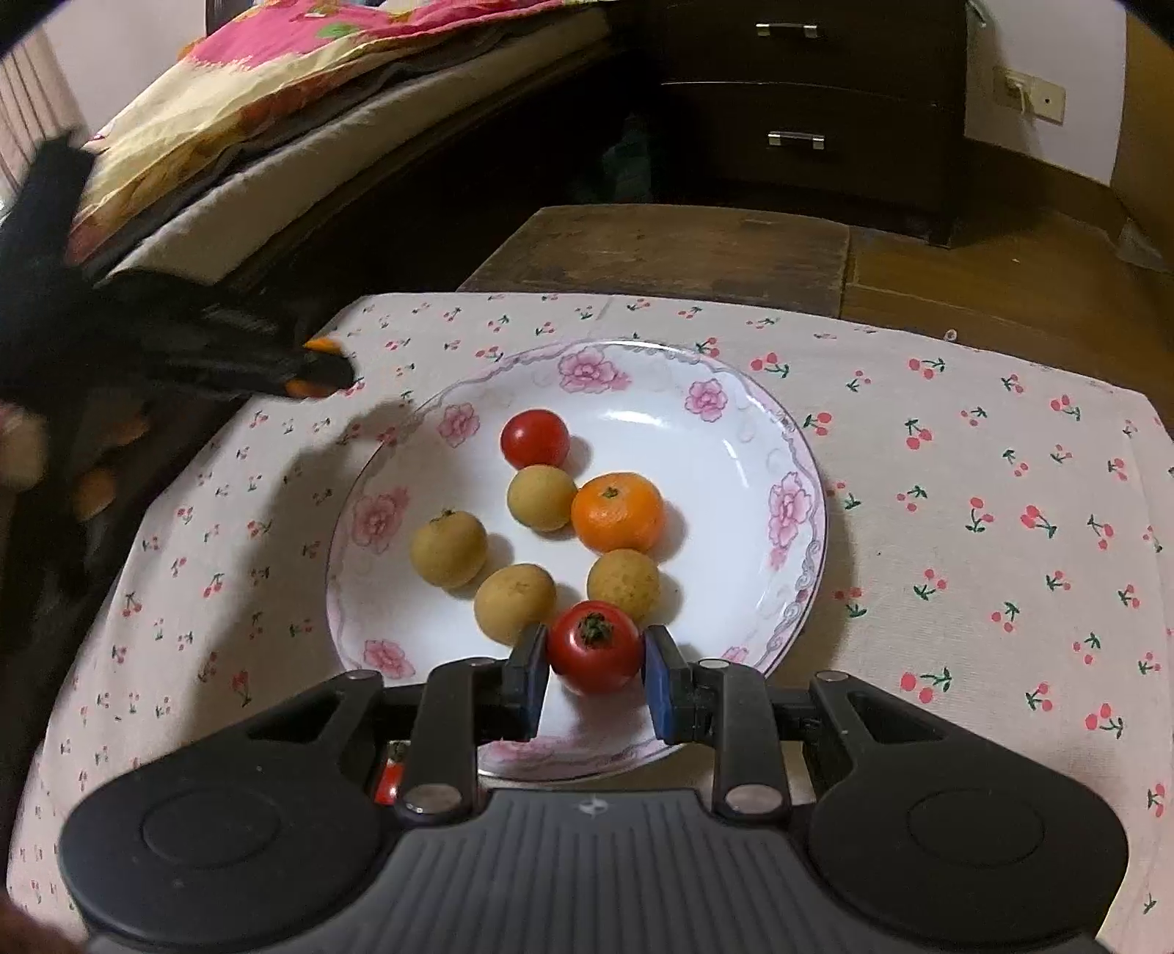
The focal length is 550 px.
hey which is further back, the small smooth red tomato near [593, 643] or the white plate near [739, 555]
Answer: white plate
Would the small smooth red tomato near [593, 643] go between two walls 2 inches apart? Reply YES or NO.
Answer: YES
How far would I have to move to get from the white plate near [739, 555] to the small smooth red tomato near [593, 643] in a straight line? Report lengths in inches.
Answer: 3.1
